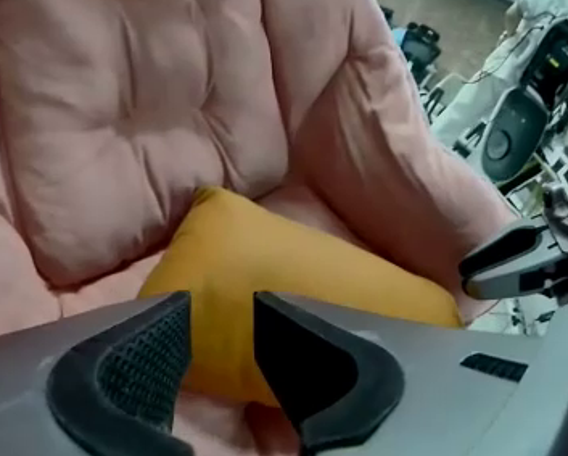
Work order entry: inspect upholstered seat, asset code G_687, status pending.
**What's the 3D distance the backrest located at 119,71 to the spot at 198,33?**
112 mm

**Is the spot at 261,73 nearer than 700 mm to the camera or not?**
yes

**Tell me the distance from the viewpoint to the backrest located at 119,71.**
164 mm

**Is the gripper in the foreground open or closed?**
The gripper is open.

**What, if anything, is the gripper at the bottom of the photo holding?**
Nothing appears to be held.

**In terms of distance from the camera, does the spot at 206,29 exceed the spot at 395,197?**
no

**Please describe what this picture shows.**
The picture shows a view from a gripper facing a padded pink seat with a yellow pillow on it, with assorted equipment in the background at the right.

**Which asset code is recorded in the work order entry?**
G_687

